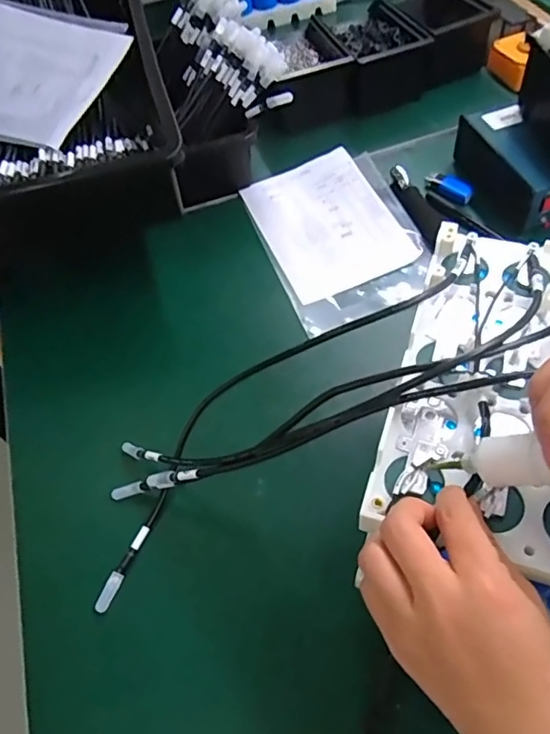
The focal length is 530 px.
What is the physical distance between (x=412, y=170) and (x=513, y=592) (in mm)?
557

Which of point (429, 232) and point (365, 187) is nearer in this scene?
point (429, 232)

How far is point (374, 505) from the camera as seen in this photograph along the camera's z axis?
0.895ft

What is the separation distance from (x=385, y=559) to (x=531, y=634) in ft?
0.218

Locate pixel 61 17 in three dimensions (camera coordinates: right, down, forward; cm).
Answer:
(-23.3, -38.3, 62.5)

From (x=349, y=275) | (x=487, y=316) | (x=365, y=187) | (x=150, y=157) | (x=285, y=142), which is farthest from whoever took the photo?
(x=285, y=142)

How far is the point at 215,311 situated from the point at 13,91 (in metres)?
0.320

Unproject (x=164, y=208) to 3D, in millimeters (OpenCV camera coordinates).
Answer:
(-105, -152, 533)

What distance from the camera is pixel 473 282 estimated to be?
1.225 feet

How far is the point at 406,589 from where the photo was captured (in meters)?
0.227

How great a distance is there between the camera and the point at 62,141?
1.861 feet

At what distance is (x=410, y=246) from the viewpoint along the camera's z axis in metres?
0.598

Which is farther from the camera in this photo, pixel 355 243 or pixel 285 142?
pixel 285 142

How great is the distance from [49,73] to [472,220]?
49.2cm

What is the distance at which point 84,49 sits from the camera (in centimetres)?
60.2

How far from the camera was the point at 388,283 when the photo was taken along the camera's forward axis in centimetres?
57.3

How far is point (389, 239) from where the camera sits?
0.614 metres

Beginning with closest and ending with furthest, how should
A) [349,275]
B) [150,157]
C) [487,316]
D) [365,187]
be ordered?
[487,316] → [150,157] → [349,275] → [365,187]

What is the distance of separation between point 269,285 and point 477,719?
0.491 m

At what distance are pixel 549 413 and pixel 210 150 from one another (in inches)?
20.36

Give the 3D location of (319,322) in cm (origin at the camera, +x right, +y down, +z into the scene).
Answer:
(4.8, -4.5, 55.4)

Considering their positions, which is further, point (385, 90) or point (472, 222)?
point (385, 90)

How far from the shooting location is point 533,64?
1.875ft
